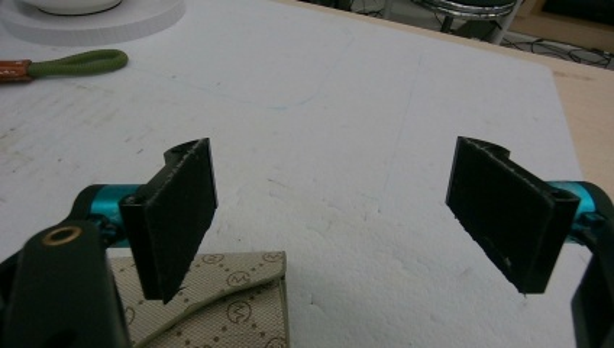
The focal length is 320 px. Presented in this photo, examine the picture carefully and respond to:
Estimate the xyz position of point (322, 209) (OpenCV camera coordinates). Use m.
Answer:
(0.009, 0.020, 0.173)

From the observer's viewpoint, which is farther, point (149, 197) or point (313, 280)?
point (313, 280)

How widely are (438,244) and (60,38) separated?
1.122 feet

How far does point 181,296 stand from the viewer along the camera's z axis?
0.345 ft

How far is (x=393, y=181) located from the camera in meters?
0.191

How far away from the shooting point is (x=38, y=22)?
0.276 meters

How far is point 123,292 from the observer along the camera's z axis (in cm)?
10.6

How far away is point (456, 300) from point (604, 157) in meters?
0.217

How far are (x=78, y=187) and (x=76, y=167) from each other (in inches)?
0.68

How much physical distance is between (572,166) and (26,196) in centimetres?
33.4

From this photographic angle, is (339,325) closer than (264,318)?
No

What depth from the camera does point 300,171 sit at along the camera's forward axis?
19.2cm

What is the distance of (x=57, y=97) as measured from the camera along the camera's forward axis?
0.742ft

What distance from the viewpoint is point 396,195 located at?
0.184 m

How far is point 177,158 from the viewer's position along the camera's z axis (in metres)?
0.087

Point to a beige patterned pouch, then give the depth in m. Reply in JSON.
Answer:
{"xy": [233, 305], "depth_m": 0.110}

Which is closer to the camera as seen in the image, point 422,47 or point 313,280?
point 313,280

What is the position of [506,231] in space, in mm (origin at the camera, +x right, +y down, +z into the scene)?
(52, 15, 81)
